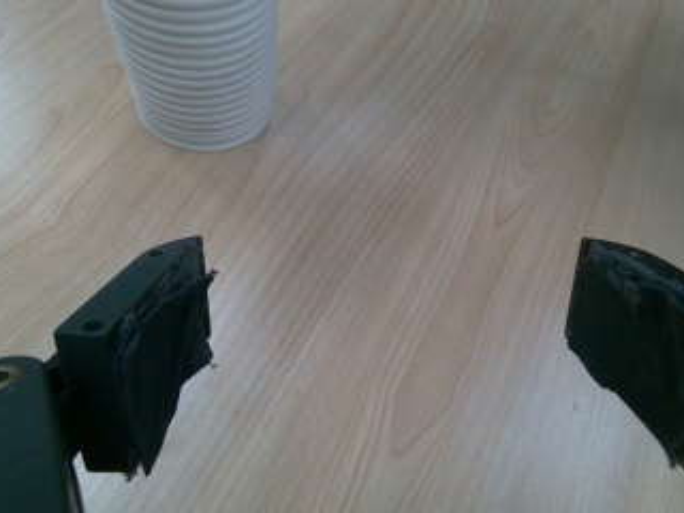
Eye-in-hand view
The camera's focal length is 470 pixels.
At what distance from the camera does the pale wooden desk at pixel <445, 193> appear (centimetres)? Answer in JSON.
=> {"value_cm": 24.7}
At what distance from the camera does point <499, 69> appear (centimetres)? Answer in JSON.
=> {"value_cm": 29.9}
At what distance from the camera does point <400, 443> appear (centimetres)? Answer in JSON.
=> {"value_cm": 18.7}
